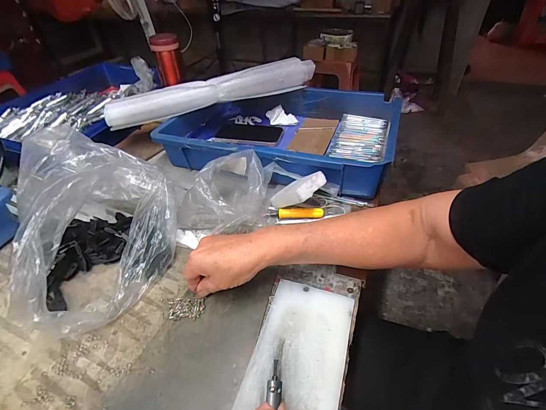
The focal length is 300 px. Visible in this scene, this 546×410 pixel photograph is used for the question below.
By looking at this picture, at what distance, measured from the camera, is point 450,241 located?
0.287 m

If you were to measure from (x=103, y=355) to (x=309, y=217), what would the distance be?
0.311 metres

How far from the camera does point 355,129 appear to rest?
0.636m

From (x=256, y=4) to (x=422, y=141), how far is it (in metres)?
1.212

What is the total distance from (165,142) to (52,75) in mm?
1996

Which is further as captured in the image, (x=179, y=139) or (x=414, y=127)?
(x=414, y=127)

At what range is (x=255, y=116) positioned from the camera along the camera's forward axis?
720 mm

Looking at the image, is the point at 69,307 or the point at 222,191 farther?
the point at 222,191

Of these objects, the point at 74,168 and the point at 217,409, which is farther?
the point at 74,168

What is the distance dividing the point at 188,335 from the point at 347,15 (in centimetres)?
178.0

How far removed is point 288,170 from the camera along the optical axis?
495 mm

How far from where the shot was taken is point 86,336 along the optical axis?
34.6 cm

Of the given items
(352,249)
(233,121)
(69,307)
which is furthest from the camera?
(233,121)

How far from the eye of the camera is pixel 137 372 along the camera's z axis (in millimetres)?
316

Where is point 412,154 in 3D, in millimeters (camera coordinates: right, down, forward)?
(748, -269, 1578)

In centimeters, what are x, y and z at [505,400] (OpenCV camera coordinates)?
(15.5, 13.0, 19.6)

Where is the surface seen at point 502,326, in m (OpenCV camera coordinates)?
(0.170, 0.090, 0.219)

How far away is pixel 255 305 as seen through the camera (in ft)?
1.184

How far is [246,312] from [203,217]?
15.4 cm

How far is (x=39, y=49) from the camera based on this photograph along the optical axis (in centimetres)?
181.3

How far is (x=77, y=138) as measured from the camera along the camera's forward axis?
1.403 ft

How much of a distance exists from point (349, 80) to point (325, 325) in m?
1.582

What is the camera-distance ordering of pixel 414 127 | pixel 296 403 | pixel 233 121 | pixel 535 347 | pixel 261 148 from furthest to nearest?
pixel 414 127 → pixel 233 121 → pixel 261 148 → pixel 296 403 → pixel 535 347
